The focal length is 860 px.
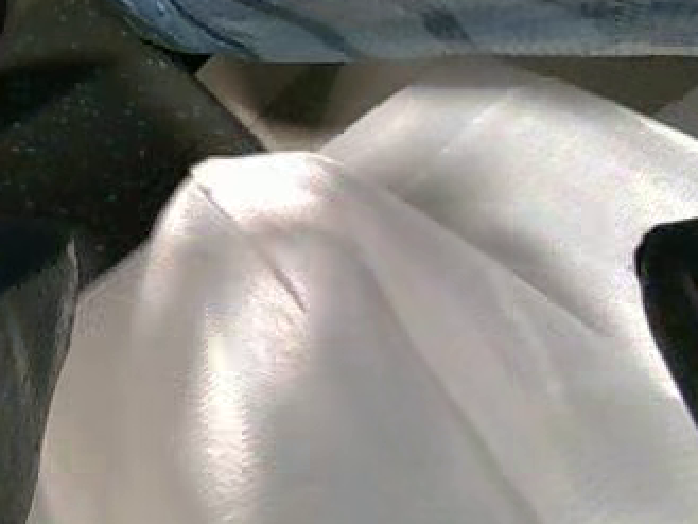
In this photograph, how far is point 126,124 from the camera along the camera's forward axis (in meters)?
0.59

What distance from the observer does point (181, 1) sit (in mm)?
238

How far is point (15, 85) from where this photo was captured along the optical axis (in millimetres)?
608

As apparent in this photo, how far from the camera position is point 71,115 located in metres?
0.60

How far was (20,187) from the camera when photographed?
0.60 metres

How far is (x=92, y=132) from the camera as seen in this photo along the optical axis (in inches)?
23.39

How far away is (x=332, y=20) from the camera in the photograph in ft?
0.69

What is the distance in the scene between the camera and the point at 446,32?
205mm

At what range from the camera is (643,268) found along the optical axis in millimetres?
107

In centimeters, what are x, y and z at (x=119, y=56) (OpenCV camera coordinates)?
(-16.5, -14.8, 59.6)

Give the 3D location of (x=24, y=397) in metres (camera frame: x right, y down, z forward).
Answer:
(-0.031, 0.013, 0.080)

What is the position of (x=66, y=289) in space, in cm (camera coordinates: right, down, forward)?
(-3.1, 0.3, 9.4)
